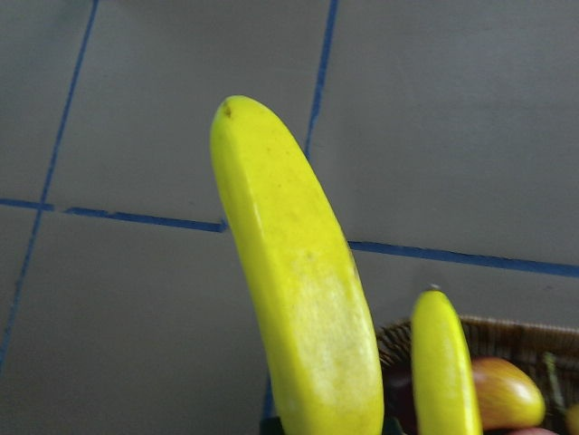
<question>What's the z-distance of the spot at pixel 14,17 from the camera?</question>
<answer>759 millimetres</answer>
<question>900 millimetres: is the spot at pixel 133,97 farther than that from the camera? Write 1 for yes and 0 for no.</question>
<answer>0</answer>
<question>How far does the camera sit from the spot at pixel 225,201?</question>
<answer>143 millimetres</answer>
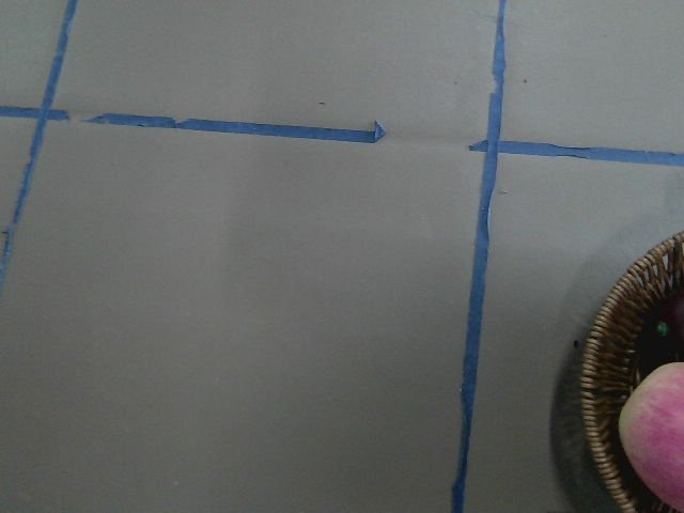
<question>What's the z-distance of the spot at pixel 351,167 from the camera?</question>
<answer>402 millimetres</answer>
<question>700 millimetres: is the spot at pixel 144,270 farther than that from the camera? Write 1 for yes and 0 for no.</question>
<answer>0</answer>
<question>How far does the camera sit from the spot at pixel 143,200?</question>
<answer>419 millimetres</answer>
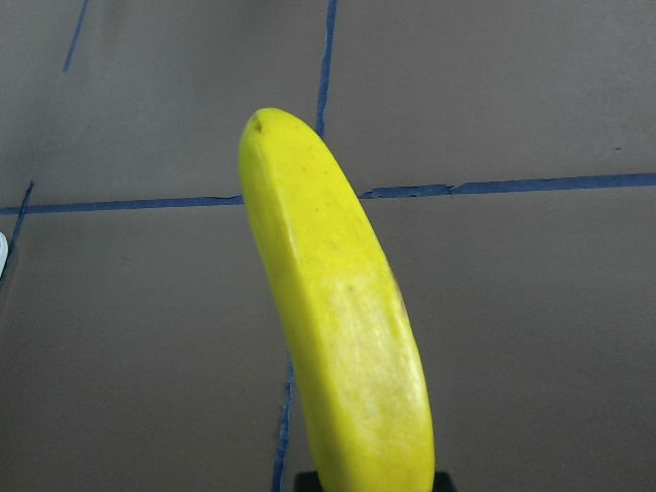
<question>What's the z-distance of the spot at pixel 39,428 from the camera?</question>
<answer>485 millimetres</answer>
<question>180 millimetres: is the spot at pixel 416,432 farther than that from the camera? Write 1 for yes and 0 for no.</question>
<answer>0</answer>
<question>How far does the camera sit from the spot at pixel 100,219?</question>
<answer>545 millimetres</answer>
